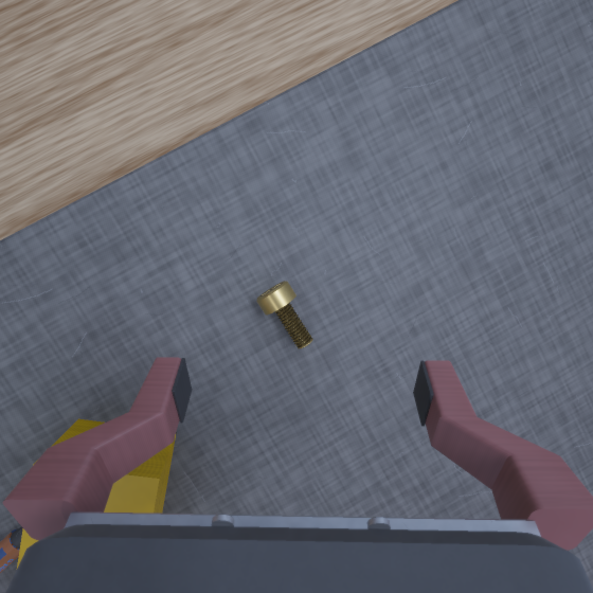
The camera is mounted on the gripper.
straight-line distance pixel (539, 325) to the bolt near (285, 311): 18 centimetres
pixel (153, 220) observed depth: 27 centimetres
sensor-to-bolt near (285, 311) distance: 26 centimetres
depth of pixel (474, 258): 29 centimetres
